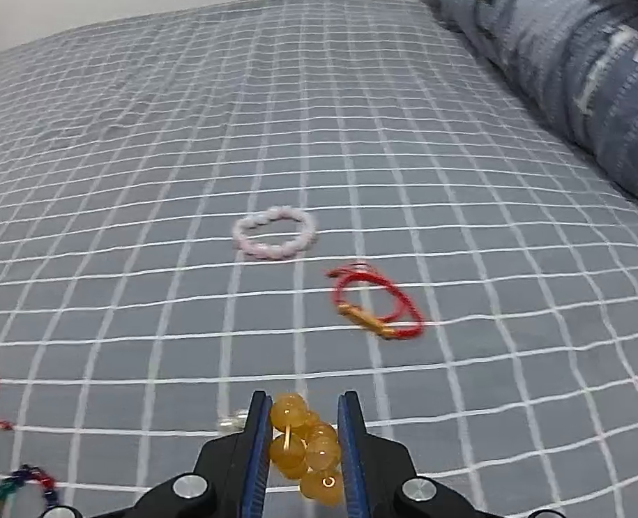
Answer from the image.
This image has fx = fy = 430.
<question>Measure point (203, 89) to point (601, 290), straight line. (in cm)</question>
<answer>Roughly 63.7 cm</answer>
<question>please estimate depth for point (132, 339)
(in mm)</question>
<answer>Roughly 282 mm</answer>
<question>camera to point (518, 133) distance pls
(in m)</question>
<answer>Roughly 0.557 m</answer>
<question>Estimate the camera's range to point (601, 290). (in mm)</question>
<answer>Roughly 306 mm</answer>
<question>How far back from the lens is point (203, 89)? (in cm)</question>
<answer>Roughly 66.3 cm</answer>
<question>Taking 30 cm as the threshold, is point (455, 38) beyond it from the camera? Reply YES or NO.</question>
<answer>YES</answer>
